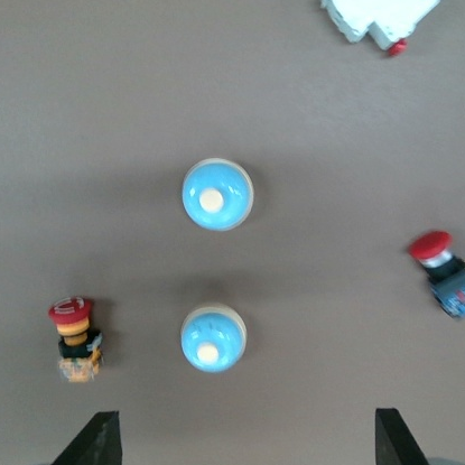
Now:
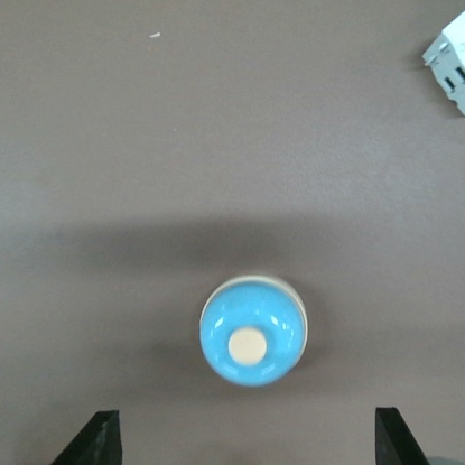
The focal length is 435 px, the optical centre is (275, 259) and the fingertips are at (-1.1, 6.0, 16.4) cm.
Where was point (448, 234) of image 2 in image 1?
[343, 126]
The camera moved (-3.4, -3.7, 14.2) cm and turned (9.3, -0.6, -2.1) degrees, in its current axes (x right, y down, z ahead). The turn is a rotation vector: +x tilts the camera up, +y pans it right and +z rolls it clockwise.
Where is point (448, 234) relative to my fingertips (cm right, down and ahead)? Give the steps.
Same point in image 1: (343, 126)
Lens distortion: small
Corrected for the turn = (343, 126) rotated by (-9.3, 0.6, 2.1) degrees = (349, 203)
Parallax in x = 349 − 448 = -99 px
Pixels from centre = 349 − 275 = 74 px
Depth = (focal length × move right − pixels from centre × move ahead) / parallax = (435 × (-3.4) − 74 × 14.2) / (-99) = (-1479 − 1050.8) / (-99) = -2529.8 / (-99) = 25.6 cm
Right of the camera = (x − centre x) × depth / focal length = (448 − 275) × 25.6 / 435 = 10.2 cm
Down from the camera = (y − centre y) × depth / focal length = (234 − 259) × 25.6 / 435 = -1.5 cm
From the fingertips = (right, down, depth) − fingertips = (10.2, -1.5, 25.6) − (-1.1, 6.0, 16.4) = (11.3, -7.5, 9.2) cm
Would the fingertips close on that exact spot? no
